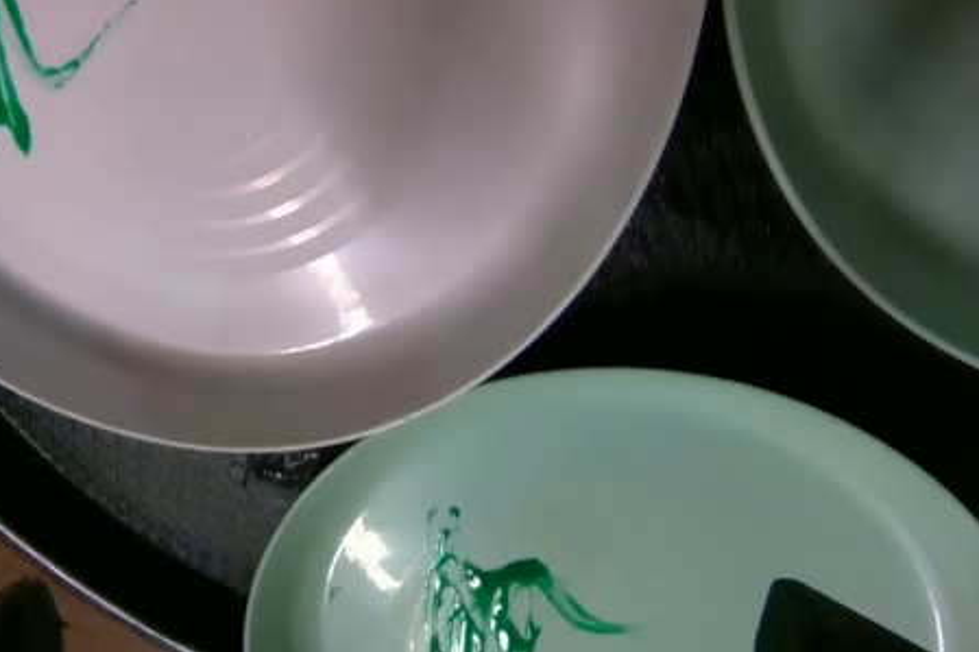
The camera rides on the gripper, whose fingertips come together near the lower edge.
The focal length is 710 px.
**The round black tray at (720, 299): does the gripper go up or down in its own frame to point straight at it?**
up

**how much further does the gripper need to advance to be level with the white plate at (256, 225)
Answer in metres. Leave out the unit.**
0.087

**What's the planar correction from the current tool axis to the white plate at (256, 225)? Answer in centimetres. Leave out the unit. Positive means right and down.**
(-3.2, -3.7)

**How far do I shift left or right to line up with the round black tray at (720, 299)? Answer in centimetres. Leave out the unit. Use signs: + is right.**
6.9

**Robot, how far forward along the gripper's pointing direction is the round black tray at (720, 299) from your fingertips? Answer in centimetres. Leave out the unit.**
7.4

